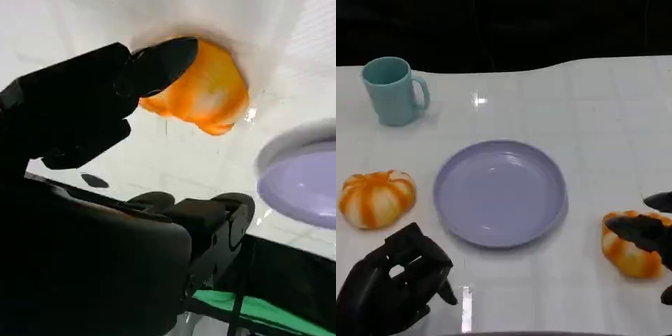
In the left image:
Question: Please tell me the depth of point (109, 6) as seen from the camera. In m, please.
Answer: 0.22 metres.

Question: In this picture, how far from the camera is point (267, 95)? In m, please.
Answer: 0.24 metres.

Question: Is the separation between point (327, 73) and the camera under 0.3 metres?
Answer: Yes.

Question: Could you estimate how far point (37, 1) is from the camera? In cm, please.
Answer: 24 centimetres.

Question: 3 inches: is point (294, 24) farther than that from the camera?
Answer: Yes.

